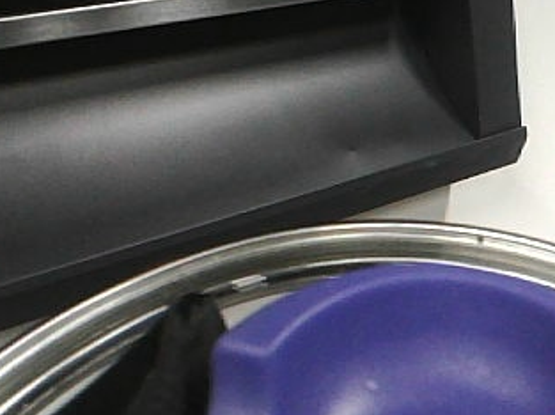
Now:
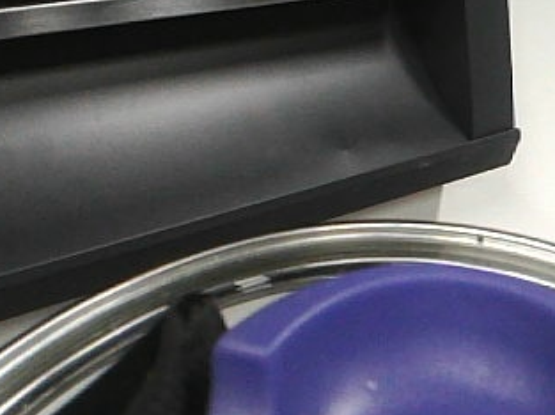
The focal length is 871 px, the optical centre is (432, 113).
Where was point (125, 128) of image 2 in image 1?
[133, 133]
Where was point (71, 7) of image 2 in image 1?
[79, 14]
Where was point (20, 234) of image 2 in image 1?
[31, 241]
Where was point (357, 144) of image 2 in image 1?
[364, 145]
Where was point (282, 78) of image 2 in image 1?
[289, 81]
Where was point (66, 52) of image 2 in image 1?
[73, 58]
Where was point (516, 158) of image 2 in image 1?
[524, 156]
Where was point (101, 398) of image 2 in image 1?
on the gripper
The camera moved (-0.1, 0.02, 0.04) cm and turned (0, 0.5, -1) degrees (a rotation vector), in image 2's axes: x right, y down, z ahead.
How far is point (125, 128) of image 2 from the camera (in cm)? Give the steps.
Match in image 1: (133, 133)
Lens distortion: small
Corrected for the turn = (133, 133) rotated by (0, -0.5, 1) degrees = (124, 128)
Shift in x = 124 - 125 = -1 px, too small to triangulate
Estimated depth ≈ 42.3 cm
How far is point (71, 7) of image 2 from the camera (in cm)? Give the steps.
Match in image 1: (79, 14)
Lens distortion: small
Corrected for the turn = (79, 14) rotated by (0, -0.5, 1) degrees = (72, 7)
Shift in x = 72 - 71 = 1 px, too small to triangulate
Estimated depth ≈ 37.1 cm
